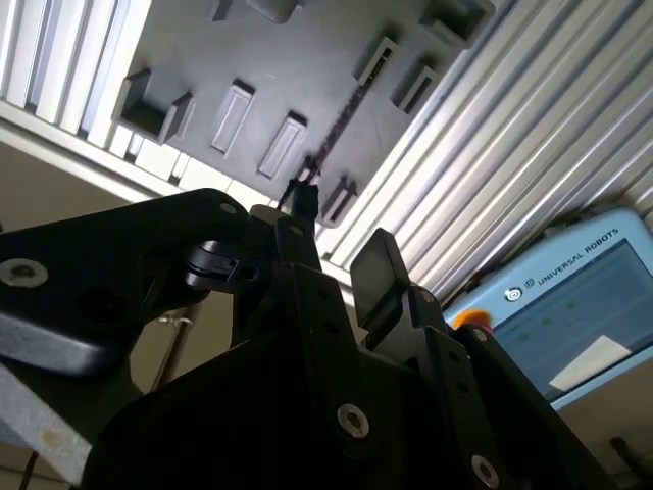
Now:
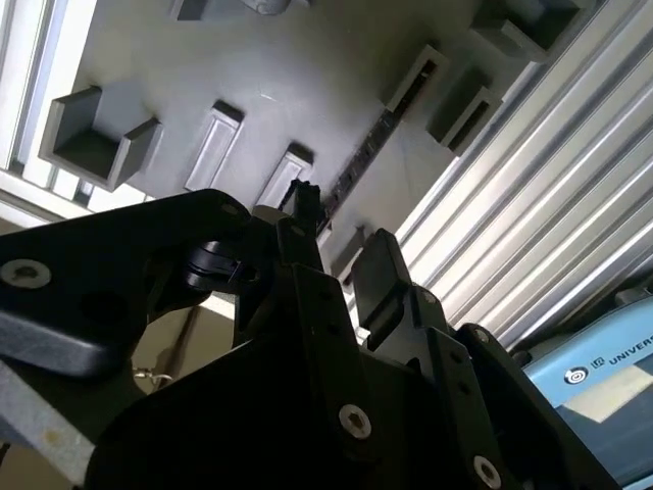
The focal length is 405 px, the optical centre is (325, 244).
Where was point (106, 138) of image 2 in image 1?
[153, 108]
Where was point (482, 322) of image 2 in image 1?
[442, 256]
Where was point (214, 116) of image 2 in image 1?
[234, 91]
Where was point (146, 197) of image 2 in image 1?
[180, 154]
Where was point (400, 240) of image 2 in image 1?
[374, 187]
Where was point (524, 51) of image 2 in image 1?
[451, 41]
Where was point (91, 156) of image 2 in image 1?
[148, 119]
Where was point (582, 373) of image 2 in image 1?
[517, 292]
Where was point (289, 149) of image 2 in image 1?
[288, 115]
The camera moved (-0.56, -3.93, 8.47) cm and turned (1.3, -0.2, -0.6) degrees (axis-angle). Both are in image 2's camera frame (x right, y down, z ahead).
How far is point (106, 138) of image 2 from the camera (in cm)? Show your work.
Match in image 1: (153, 108)
Lens distortion: small
Corrected for the turn = (153, 108) rotated by (-1.3, 0.2, 0.6) degrees = (157, 117)
Parallax in x = 157 - 106 = 51 px
Pixels from centre = 157 - 325 = -168 px
Depth = (focal length × move right - pixels from centre × move ahead) / parallax = (405 × (-0.56) - (-168) × 8.47) / 51 = (-226.8 - (-1422.96)) / 51 = 1196.16 / 51 = 23.5 cm
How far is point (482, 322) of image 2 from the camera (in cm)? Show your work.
Match in image 1: (442, 256)
Lens distortion: small
Corrected for the turn = (442, 256) rotated by (-1.3, 0.2, 0.6) degrees = (443, 266)
Parallax in y = 266 - 322 = -56 px
Pixels from centre = 266 - 244 = 22 px
Depth = (focal length × move down - pixels from centre × move ahead) / parallax = (405 × (-3.93) - 22 × 8.47) / (-56) = (-1591.65 - 186.34) / (-56) = -1777.99 / (-56) = 31.7 cm
